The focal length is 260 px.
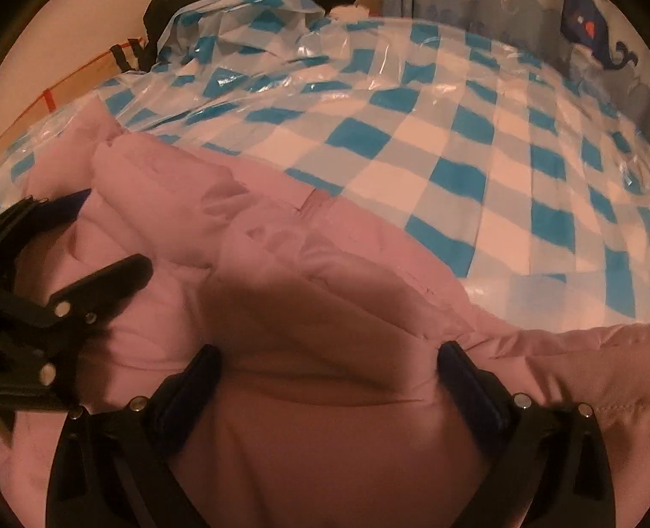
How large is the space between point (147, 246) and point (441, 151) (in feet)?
0.945

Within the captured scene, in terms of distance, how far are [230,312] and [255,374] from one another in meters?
0.034

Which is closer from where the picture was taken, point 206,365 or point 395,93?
point 206,365

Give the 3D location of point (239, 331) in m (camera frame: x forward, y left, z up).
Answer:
(0.122, 0.043, -0.033)

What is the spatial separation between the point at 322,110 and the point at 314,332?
30.6 cm

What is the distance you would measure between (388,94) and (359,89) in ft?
0.155

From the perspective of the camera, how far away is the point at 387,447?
9.0 cm

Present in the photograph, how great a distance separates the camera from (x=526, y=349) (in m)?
0.105

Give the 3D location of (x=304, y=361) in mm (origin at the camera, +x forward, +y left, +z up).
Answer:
(115, 10, -45)

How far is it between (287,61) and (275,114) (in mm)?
167

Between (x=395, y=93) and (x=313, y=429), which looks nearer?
(x=313, y=429)

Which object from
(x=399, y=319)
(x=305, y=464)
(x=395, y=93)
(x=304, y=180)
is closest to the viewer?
(x=305, y=464)

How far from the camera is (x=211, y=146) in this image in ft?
0.913

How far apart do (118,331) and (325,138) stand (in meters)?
0.271

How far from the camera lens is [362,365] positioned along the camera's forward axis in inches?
4.39

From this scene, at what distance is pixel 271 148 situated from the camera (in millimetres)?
268

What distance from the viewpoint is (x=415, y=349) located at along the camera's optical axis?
0.111 m

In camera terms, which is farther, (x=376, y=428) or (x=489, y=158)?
(x=489, y=158)

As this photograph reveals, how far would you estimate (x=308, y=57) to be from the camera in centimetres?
36.2

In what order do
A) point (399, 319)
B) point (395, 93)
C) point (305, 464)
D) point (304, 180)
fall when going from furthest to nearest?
point (395, 93), point (304, 180), point (399, 319), point (305, 464)

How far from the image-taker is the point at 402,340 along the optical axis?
0.112 metres

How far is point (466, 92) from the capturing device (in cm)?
29.2

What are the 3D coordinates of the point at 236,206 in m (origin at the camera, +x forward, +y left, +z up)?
(0.137, 0.049, 0.032)
